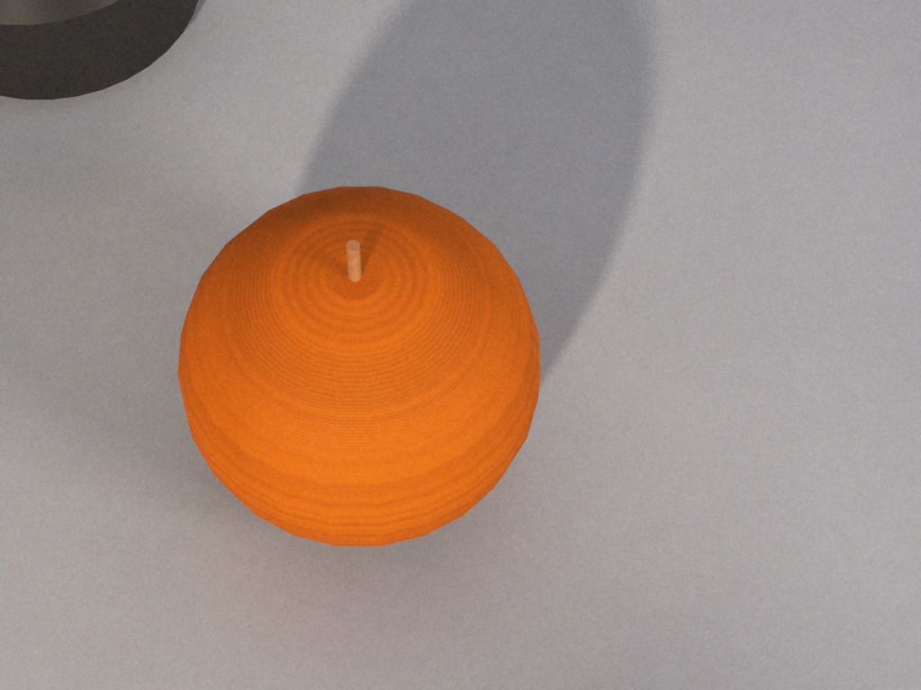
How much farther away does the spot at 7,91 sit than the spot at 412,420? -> 10.0 cm
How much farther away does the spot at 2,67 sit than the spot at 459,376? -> 9.0 cm
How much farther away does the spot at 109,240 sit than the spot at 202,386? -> 7.5 cm
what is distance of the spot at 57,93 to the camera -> 47.3 cm
